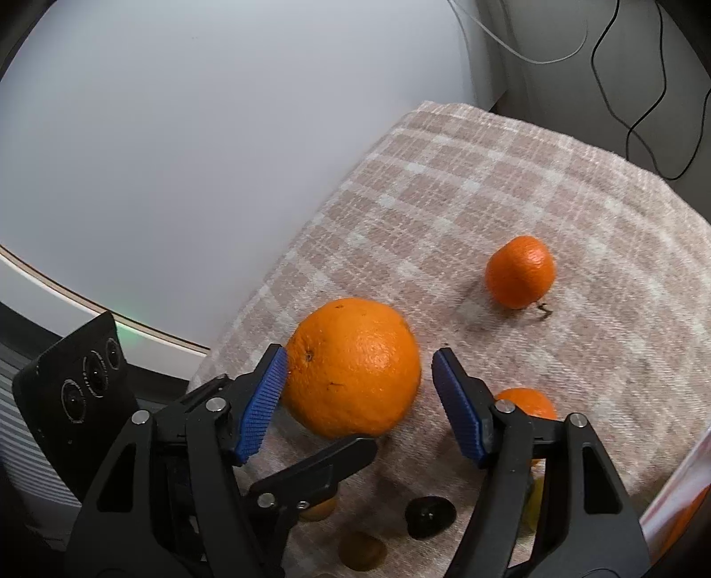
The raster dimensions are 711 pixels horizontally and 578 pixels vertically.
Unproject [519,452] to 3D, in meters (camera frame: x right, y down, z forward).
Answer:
(0.042, 0.044, 0.051)

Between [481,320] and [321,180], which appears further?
[321,180]

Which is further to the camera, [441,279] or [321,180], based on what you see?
[321,180]

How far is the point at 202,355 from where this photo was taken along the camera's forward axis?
24.4 cm

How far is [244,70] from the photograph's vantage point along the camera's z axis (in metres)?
0.147

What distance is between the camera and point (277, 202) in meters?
0.230

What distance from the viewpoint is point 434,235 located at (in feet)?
0.563

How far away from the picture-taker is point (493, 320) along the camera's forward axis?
0.134m

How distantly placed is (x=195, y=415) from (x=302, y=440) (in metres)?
0.106

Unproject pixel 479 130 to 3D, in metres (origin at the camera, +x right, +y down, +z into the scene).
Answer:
(0.103, -0.127, 0.189)

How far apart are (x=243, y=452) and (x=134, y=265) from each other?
19.0cm

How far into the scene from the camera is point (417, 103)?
266mm

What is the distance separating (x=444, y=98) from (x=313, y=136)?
20.1 centimetres

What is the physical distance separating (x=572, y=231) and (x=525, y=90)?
1.335 feet

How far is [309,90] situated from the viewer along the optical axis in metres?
0.190

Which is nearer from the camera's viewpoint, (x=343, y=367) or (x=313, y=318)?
(x=343, y=367)

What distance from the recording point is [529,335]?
121mm
